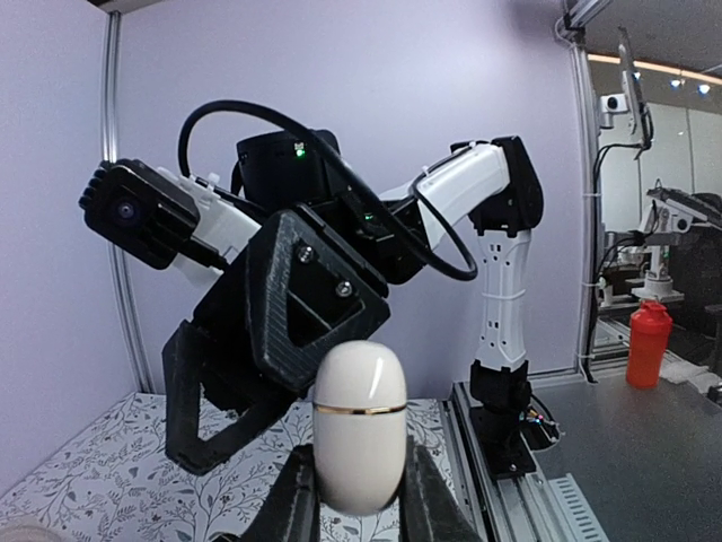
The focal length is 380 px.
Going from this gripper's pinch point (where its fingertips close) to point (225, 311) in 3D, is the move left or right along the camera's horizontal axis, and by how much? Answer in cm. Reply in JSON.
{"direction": "left", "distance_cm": 6.1}

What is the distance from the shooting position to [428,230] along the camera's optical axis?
32.0cm

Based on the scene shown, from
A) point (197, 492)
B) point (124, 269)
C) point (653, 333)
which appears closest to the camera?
point (197, 492)

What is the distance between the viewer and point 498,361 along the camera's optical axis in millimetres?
490

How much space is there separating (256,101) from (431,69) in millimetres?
350

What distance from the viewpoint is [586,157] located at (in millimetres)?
652

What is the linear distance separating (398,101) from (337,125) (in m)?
0.126

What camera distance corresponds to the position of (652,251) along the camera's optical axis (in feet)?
3.503

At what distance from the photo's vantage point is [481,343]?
508mm

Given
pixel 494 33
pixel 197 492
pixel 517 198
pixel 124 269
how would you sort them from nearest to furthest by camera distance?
pixel 517 198 → pixel 197 492 → pixel 494 33 → pixel 124 269

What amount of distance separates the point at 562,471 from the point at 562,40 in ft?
2.551

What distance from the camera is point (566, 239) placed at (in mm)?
697

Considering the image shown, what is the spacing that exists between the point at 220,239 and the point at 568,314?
75.0 cm

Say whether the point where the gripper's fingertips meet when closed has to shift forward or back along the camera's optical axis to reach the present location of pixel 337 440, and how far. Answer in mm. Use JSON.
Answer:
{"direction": "back", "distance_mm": 19}

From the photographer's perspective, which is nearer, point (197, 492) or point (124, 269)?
point (197, 492)

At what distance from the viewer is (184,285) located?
2.572 feet

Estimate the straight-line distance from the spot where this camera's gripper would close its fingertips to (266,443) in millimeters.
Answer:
588

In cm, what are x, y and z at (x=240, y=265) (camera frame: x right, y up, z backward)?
(-5.1, 0.0, -16.2)

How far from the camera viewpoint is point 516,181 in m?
0.419

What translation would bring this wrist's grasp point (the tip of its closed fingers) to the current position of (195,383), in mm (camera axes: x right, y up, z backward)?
(-66, 5, -48)

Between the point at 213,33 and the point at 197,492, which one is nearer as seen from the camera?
the point at 197,492

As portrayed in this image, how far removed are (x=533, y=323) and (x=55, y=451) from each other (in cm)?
98.7

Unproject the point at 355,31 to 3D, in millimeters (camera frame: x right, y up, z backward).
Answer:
(-3, 463, -664)

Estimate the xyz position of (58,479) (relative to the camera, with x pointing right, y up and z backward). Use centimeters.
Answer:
(-50.2, -35.7, -43.9)

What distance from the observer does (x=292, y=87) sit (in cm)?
69.5

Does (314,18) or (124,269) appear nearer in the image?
(314,18)

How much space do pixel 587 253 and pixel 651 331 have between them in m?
0.207
